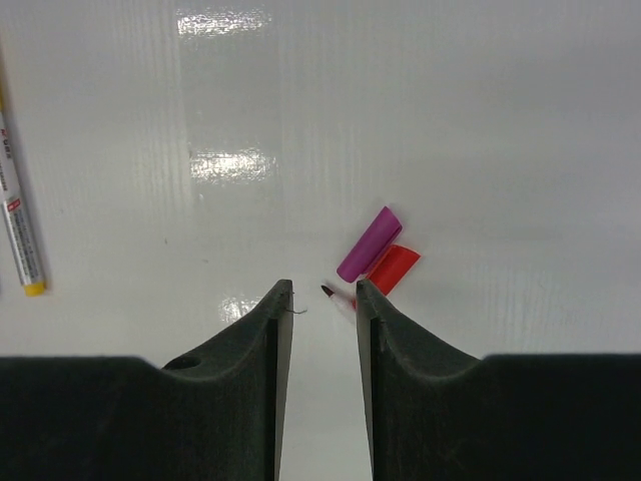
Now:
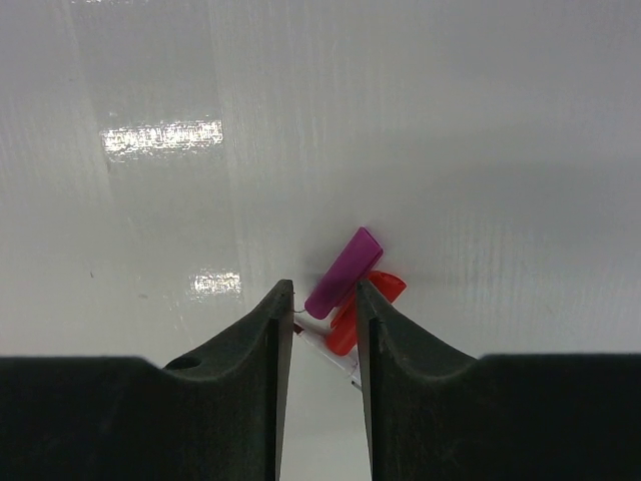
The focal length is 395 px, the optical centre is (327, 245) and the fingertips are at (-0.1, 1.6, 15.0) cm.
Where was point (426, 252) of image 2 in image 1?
[437, 229]
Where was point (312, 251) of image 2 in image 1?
[345, 226]
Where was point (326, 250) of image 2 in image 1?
[356, 225]
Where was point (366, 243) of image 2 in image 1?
[388, 220]
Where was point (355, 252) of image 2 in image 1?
[379, 227]
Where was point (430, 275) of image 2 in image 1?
[441, 248]
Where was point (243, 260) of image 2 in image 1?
[289, 235]
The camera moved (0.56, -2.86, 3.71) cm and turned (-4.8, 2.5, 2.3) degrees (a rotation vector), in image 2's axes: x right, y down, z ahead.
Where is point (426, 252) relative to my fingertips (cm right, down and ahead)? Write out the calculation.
In image 1: (437, 229)
Lens distortion: small
Corrected for the turn = (437, 229) rotated by (4.8, -2.5, -2.3) degrees = (418, 192)
Parallax in y = 192 - 252 = -60 px
Pixels from centre = 192 - 245 = -53 px
Depth = (focal length · move down - pixels from centre · move ahead) / parallax = (395 · (-2.86) - (-53) · 3.71) / (-60) = (-1129.7 - (-196.63)) / (-60) = -933.07 / (-60) = 15.6 cm
Right of the camera = (x - centre x) · depth / focal length = (426 - 327) · 15.6 / 395 = 3.9 cm
Down from the camera = (y - centre y) · depth / focal length = (252 - 245) · 15.6 / 395 = 0.3 cm
Offset = (right, down, depth) - fingertips = (3.9, 0.3, 15.6) - (-0.1, 1.6, 15.0) = (4.0, -1.3, 0.6) cm
Is that point where the fingertips would close? maybe
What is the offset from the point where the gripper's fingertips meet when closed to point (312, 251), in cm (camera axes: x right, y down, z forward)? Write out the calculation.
In image 1: (345, 226)
Lens distortion: small
Corrected for the turn = (345, 226) rotated by (4.8, -2.5, -2.3) degrees = (326, 192)
Parallax in y = 192 - 251 = -59 px
Pixels from centre = 192 - 245 = -53 px
Depth = (focal length · move down - pixels from centre · move ahead) / parallax = (395 · (-2.86) - (-53) · 3.71) / (-59) = (-1129.7 - (-196.63)) / (-59) = -933.07 / (-59) = 15.8 cm
Right of the camera = (x - centre x) · depth / focal length = (312 - 327) · 15.8 / 395 = -0.6 cm
Down from the camera = (y - centre y) · depth / focal length = (251 - 245) · 15.8 / 395 = 0.2 cm
Offset = (right, down, depth) - fingertips = (-0.6, 0.2, 15.8) - (-0.1, 1.6, 15.0) = (-0.5, -1.4, 0.8) cm
Is that point where the fingertips would close? no
